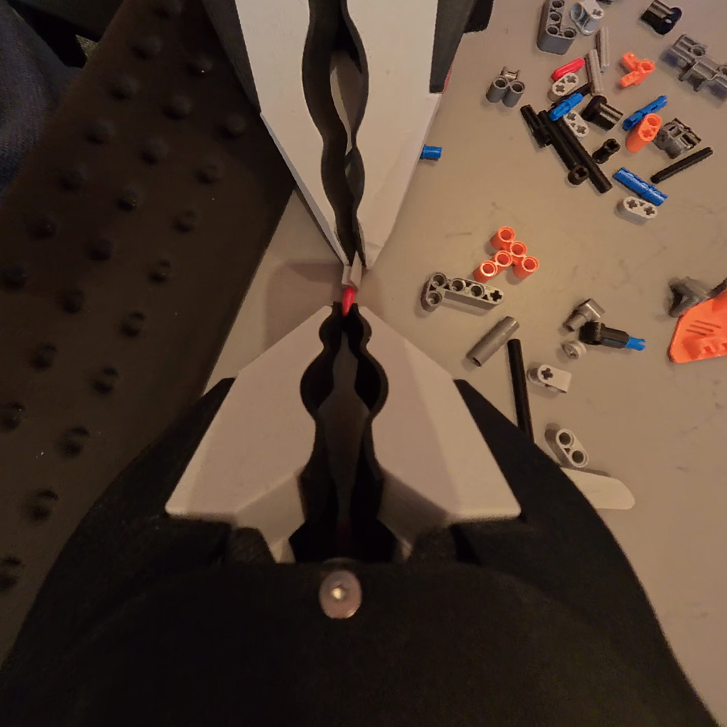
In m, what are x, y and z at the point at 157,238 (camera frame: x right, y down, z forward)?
(-0.078, -0.048, 0.131)

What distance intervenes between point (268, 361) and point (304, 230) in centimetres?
8.3

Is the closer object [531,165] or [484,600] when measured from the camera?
[484,600]

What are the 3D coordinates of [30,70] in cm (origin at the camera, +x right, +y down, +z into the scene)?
(-15.7, -13.9, 15.5)

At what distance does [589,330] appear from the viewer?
0.156 meters

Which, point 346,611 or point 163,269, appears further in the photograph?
point 163,269

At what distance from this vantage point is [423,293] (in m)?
0.155

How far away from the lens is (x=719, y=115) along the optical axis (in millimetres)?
180

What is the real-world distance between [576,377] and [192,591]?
0.518 ft

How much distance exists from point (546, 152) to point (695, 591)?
190 mm

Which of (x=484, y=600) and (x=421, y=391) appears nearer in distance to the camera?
(x=484, y=600)

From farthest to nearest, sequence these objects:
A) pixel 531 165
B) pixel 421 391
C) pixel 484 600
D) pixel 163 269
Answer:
pixel 531 165 → pixel 163 269 → pixel 421 391 → pixel 484 600

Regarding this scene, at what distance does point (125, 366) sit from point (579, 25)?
0.867 ft

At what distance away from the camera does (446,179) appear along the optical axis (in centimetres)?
16.6

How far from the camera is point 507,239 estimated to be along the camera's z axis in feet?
0.526

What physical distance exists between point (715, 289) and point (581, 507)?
156 millimetres

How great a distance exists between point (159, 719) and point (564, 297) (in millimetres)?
177

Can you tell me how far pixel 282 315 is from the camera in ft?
0.498

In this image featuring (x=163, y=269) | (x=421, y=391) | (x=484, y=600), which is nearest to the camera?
(x=484, y=600)

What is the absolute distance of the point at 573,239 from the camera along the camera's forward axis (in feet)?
0.547

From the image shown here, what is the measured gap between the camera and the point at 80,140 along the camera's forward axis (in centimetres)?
13.2

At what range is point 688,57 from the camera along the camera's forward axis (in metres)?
0.175

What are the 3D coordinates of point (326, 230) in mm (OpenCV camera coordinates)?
(-15, -52, 139)
